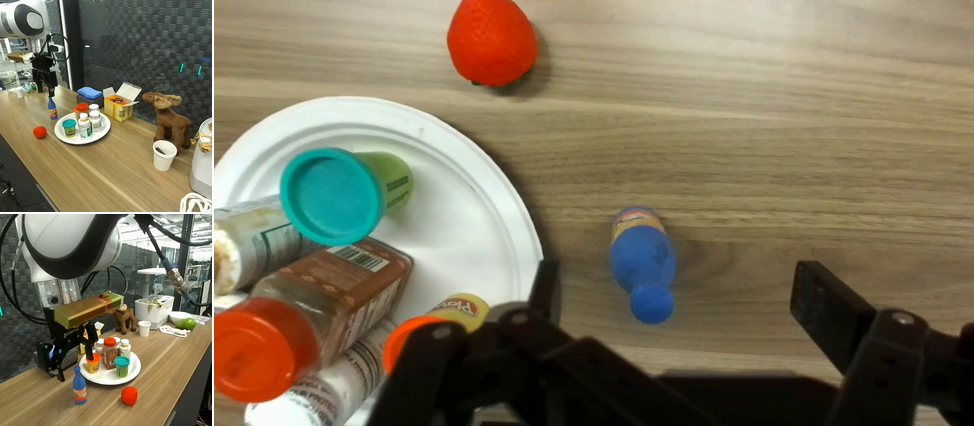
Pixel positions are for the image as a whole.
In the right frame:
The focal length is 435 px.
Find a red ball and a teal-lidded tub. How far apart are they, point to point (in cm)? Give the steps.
Red ball: at (491, 44), depth ≈ 21.3 cm
Teal-lidded tub: at (332, 196), depth ≈ 22.7 cm
Gap across the image ≈ 11.4 cm
Depth gap = 22.7 - 21.3 = 1.4 cm
Total distance = √(gap across the image² + depth gap²) = √(11.4² + 1.4²) = 11.5 cm
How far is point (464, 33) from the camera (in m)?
0.212
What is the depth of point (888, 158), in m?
0.256
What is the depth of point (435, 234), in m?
0.281
